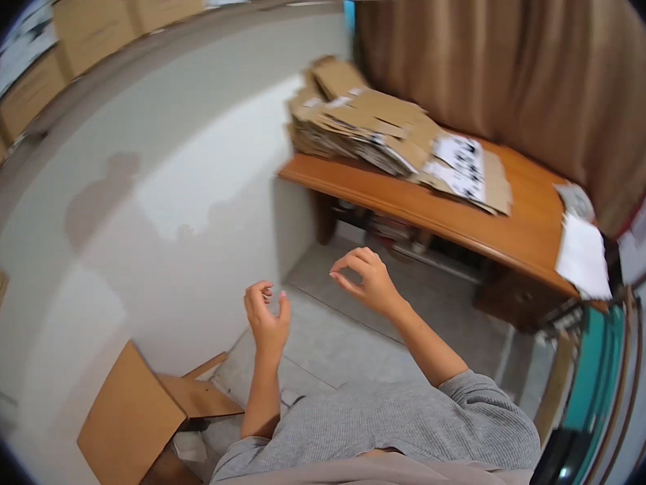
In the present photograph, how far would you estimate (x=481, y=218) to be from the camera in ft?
2.529

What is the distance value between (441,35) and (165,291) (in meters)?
1.588

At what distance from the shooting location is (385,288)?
0.367 m

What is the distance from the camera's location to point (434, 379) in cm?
36.6

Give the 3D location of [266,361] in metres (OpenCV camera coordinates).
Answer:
(-0.092, 0.190, 0.358)

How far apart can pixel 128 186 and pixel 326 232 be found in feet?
4.023

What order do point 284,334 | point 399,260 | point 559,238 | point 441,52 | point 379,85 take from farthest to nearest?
point 399,260
point 379,85
point 441,52
point 559,238
point 284,334

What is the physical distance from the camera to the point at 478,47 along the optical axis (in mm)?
667

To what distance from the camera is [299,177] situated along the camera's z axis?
1.046m

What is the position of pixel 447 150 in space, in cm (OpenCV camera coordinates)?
(55.4, -41.1, 95.5)

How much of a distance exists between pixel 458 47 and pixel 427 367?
123.1cm

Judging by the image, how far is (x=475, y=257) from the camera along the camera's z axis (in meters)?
1.181

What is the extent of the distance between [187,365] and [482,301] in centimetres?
165.8

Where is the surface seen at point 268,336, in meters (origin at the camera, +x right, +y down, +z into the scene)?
(-0.085, 0.144, 0.360)

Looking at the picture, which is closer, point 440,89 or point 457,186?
point 457,186

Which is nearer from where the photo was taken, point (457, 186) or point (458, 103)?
point (457, 186)

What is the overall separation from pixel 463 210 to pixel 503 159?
1.527ft

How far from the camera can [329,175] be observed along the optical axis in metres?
1.033

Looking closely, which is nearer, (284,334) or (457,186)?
(284,334)

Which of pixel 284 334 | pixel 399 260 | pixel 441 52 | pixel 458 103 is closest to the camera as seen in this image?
pixel 284 334

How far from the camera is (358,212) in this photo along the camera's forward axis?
5.011 feet

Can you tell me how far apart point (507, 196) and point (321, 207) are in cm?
101.9

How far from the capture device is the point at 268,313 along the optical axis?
369 millimetres
